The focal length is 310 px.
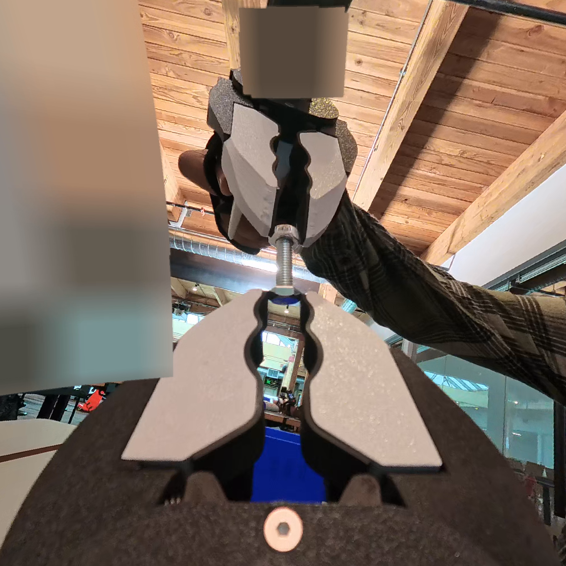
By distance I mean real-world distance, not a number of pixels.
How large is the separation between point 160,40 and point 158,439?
11.520 ft

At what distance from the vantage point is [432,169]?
319.4cm

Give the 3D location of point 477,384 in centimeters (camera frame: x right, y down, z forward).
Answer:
(223.2, 119.1, 341.6)

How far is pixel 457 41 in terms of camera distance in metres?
2.249

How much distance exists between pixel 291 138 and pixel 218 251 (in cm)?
419.3

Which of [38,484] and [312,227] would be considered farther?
[312,227]

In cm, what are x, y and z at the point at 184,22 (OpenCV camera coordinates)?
(-74.4, -194.4, 262.6)

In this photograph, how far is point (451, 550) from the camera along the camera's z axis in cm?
4.3

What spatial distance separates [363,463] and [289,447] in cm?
47.8

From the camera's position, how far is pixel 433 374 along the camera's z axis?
411.2 centimetres

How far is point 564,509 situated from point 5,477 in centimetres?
108.0

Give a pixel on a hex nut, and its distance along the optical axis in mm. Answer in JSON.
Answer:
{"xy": [285, 232], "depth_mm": 144}

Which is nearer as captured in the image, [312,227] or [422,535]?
[422,535]

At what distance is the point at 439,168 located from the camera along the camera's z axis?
10.375 ft

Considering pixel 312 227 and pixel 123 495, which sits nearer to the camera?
pixel 123 495

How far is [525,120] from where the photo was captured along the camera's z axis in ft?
8.447

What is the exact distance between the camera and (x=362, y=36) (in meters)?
2.392

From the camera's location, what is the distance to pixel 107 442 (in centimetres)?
6.3
